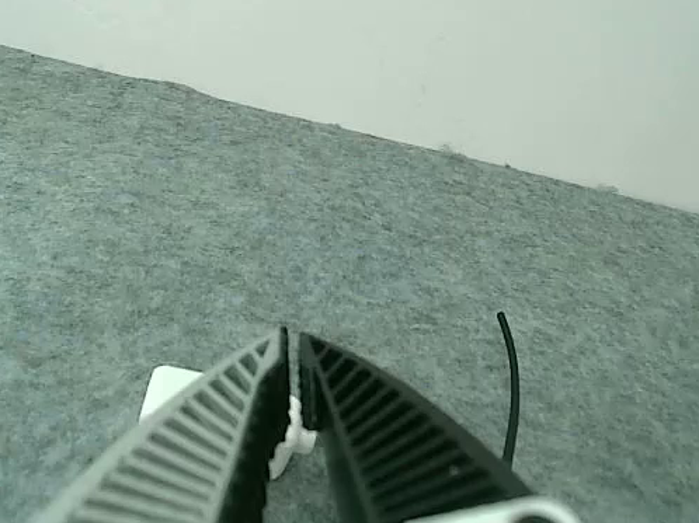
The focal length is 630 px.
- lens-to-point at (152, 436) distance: 95 mm
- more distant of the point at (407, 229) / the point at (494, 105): the point at (494, 105)
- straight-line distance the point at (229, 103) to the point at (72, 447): 266 mm
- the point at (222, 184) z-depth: 349 mm
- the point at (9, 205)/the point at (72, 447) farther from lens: the point at (9, 205)
